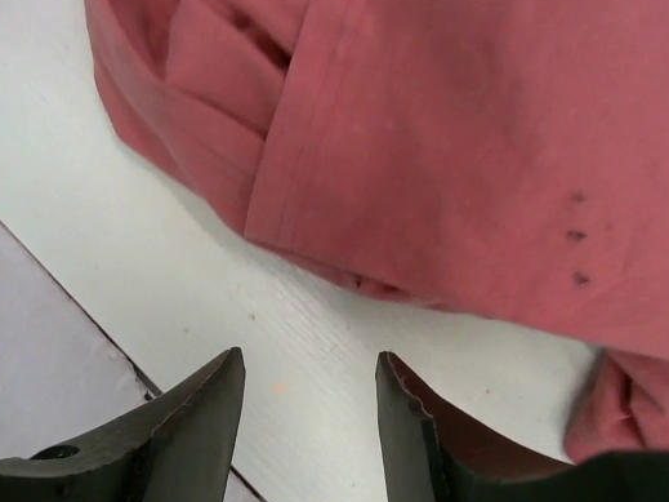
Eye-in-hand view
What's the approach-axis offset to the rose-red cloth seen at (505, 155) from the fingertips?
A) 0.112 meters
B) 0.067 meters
B
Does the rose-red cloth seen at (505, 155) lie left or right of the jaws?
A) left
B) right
B
